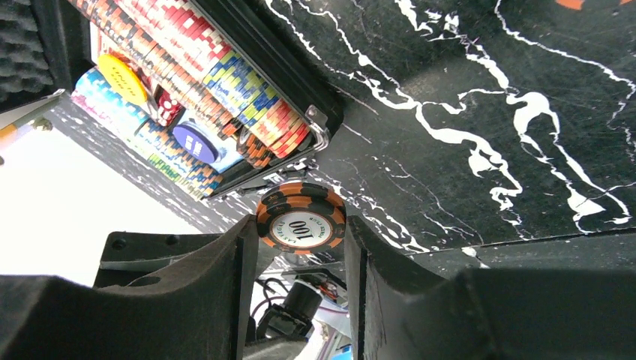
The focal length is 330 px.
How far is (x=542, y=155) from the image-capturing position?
179mm

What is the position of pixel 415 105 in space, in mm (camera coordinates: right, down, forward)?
(58, -47, 196)

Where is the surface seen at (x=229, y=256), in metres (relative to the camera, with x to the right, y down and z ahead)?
(-0.027, 0.022, 0.098)

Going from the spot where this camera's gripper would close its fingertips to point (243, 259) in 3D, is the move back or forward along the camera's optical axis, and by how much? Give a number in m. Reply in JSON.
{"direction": "back", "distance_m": 0.032}

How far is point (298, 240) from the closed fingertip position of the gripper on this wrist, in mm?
9

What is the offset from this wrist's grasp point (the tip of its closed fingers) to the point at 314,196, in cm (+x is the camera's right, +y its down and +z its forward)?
(0.6, -1.2, -1.6)

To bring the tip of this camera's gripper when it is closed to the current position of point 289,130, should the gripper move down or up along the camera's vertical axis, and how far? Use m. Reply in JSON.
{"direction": "up", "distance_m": 0.051}

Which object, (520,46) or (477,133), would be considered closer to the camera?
(520,46)

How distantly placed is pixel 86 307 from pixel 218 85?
17.7 centimetres

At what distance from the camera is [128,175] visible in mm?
711

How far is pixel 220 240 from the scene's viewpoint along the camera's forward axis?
110mm

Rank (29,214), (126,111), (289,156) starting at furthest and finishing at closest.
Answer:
(29,214) > (126,111) > (289,156)

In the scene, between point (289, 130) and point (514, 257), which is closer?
point (289, 130)

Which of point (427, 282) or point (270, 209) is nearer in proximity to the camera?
point (427, 282)

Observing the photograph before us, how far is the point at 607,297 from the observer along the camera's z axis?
0.033 metres

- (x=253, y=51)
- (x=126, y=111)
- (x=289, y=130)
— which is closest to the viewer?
(x=253, y=51)

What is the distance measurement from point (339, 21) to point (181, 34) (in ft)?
0.297

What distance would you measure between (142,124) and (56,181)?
56.7cm

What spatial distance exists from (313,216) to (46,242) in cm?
81.5

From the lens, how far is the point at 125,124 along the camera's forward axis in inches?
13.36

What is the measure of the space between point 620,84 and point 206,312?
180mm

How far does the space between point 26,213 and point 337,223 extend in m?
0.841

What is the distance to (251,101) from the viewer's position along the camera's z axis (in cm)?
20.1

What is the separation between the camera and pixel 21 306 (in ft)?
0.109

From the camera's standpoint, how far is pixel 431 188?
24.6 centimetres

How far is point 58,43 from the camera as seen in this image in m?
0.281

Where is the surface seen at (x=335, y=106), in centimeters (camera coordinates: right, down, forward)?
(1.1, -5.1, 21.3)
